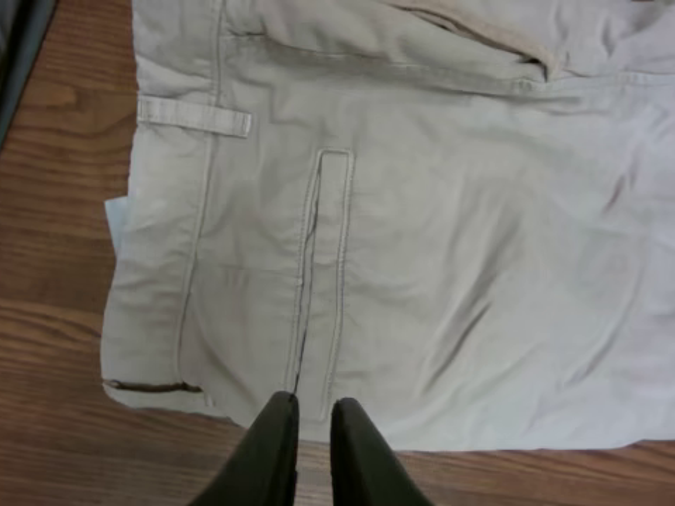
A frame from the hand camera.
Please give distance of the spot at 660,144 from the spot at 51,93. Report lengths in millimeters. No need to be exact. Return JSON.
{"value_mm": 352}
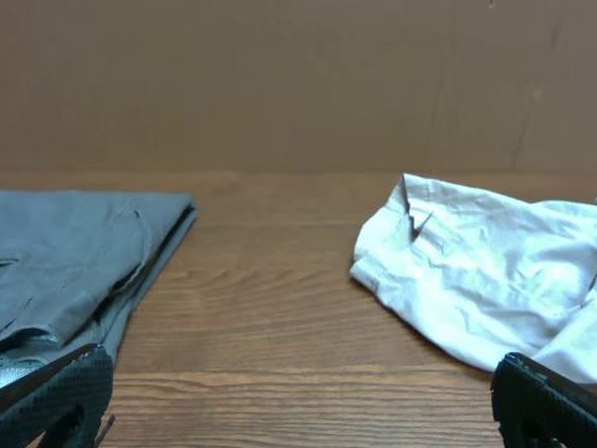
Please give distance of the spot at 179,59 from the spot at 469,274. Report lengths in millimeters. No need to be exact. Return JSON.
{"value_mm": 438}
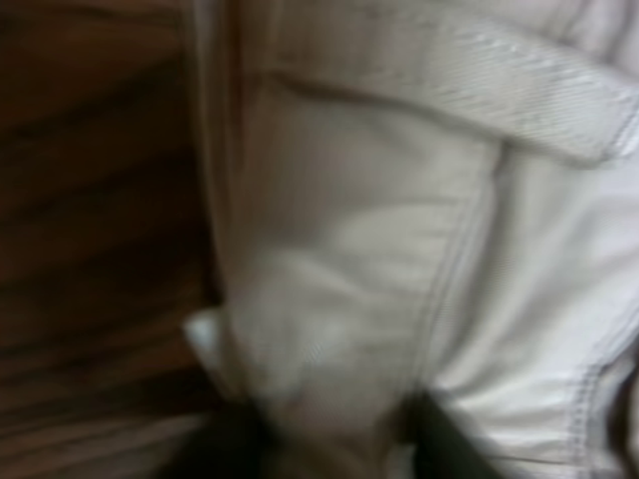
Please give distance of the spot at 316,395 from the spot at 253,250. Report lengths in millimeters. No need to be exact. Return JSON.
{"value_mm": 31}
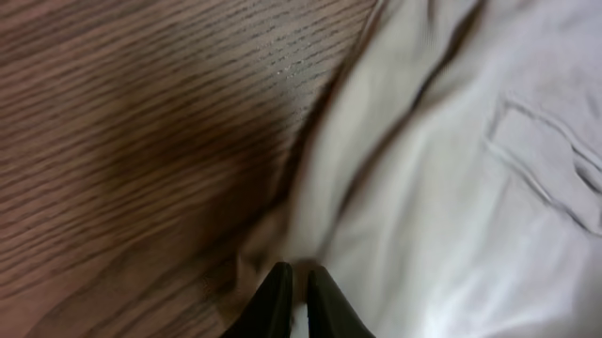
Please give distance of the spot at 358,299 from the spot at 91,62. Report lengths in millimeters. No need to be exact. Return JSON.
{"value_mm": 162}
